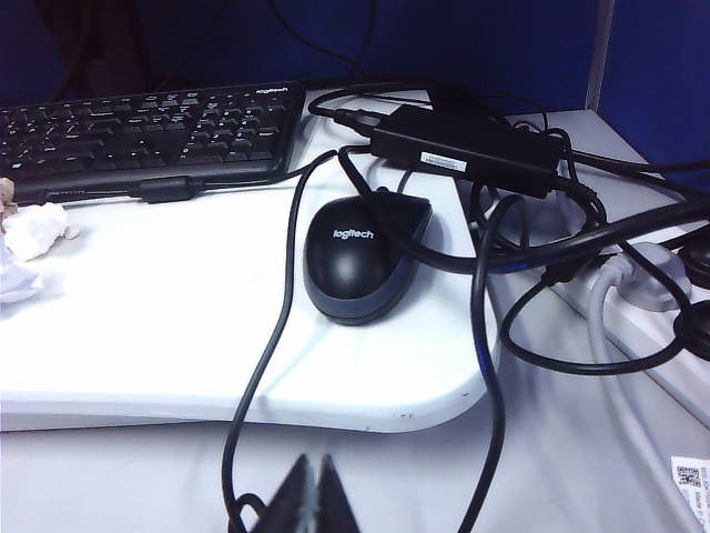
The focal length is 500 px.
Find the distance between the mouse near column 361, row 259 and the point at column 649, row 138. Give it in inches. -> 15.9 inches.
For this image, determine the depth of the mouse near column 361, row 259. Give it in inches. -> 9.2 inches.
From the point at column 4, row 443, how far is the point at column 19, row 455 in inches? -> 0.6 inches.
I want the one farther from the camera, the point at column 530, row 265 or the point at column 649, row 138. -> The point at column 649, row 138.
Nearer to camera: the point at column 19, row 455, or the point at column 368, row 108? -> The point at column 19, row 455.
